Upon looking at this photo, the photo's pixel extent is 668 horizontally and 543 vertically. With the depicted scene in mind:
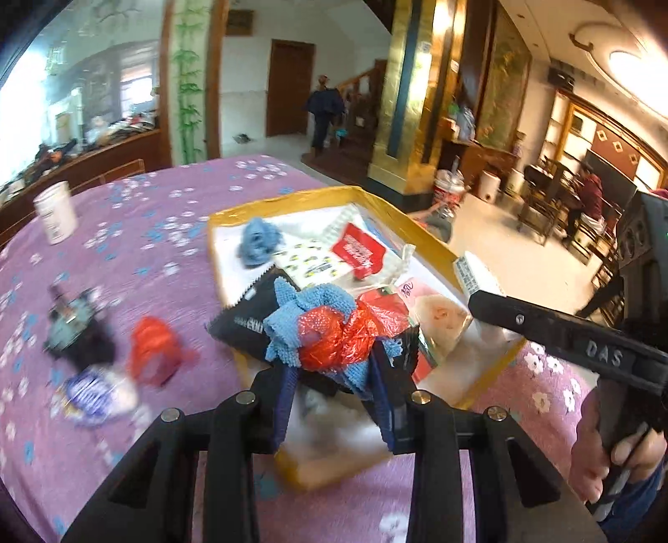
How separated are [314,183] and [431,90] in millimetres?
1790

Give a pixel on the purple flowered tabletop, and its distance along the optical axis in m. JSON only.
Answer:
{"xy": [138, 259], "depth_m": 0.277}

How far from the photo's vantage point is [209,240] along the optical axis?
0.824 ft

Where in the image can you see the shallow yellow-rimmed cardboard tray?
(422, 228)

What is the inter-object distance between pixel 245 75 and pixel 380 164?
10.950ft

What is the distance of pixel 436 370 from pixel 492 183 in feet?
11.83

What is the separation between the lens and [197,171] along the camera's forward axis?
534 millimetres

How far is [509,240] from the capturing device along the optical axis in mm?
2211

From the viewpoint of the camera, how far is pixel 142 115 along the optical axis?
0.73m

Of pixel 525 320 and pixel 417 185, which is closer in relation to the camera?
pixel 525 320

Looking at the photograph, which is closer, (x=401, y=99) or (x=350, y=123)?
(x=401, y=99)

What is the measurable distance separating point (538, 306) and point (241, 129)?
490.9 cm

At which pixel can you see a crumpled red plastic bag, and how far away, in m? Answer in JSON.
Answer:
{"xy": [153, 351], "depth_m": 0.157}

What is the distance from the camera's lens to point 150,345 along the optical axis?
0.524ft

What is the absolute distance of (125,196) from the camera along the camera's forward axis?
43.0 cm

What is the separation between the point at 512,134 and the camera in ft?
10.13

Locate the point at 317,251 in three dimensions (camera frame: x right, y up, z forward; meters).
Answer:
(-0.016, 0.031, 0.263)

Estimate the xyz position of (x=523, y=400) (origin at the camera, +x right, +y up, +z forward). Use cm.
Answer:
(18.0, -11.2, 17.3)

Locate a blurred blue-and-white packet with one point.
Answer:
(94,395)

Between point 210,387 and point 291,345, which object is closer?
point 291,345

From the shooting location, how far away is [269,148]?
3.58m
